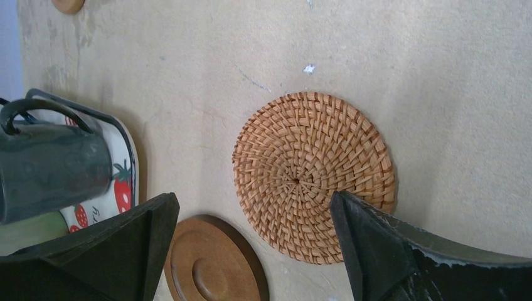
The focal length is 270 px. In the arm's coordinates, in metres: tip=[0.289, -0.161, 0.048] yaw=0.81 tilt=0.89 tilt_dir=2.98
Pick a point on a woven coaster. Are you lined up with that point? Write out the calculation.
Woven coaster: pixel (313, 176)
Going straight down, the gripper lands at: (285, 186)
Offset right in the picture ~ 0.020 m
Offset up in the picture ~ 0.009 m
Picture right, in the arm's axes = (cos(yaw), sin(yaw)) = (cos(0.81), sin(0.81)) = (0.689, 0.724)
Picture up, in the arm's axes = (-sin(yaw), cos(yaw)) = (-0.724, 0.689)
Move = offset right * picture right + offset up * picture up = 0.020 * (0.689, 0.724) + 0.009 * (-0.724, 0.689) = (0.007, 0.021) m
Target = tip + move = (0.289, -0.161) + (0.007, 0.021) = (0.296, -0.140) m
Length of the move = sqrt(0.007**2 + 0.021**2) = 0.022 m
Lined up (within 0.02 m)? 0.022 >= 0.02, so no
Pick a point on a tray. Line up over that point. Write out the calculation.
Tray: pixel (122, 189)
Going straight down, the gripper lands at: (285, 186)
Offset right in the picture ~ -0.196 m
Offset up in the picture ~ -0.032 m
Picture right, in the arm's axes = (cos(yaw), sin(yaw)) = (cos(0.81), sin(0.81)) = (0.689, 0.724)
Picture up, in the arm's axes = (-sin(yaw), cos(yaw)) = (-0.724, 0.689)
Move = offset right * picture right + offset up * picture up = -0.196 * (0.689, 0.724) + (-0.032) * (-0.724, 0.689) = (-0.112, -0.164) m
Target = tip + move = (0.289, -0.161) + (-0.112, -0.164) = (0.177, -0.325) m
Length of the move = sqrt((-0.112)**2 + (-0.164)**2) = 0.199 m
Lined up to begin with (within 0.02 m)? 0.199 >= 0.02, so no
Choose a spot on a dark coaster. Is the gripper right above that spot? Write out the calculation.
Dark coaster: pixel (212, 266)
Going straight down, the gripper lands at: (285, 186)
Offset right in the picture ~ -0.067 m
Offset up in the picture ~ -0.078 m
Picture right, in the arm's axes = (cos(yaw), sin(yaw)) = (cos(0.81), sin(0.81)) = (0.689, 0.724)
Picture up, in the arm's axes = (-sin(yaw), cos(yaw)) = (-0.724, 0.689)
Move = offset right * picture right + offset up * picture up = -0.067 * (0.689, 0.724) + (-0.078) * (-0.724, 0.689) = (0.010, -0.102) m
Target = tip + move = (0.289, -0.161) + (0.010, -0.102) = (0.299, -0.263) m
Length of the move = sqrt(0.010**2 + (-0.102)**2) = 0.102 m
Lined up (within 0.02 m)? 0.102 >= 0.02, so no
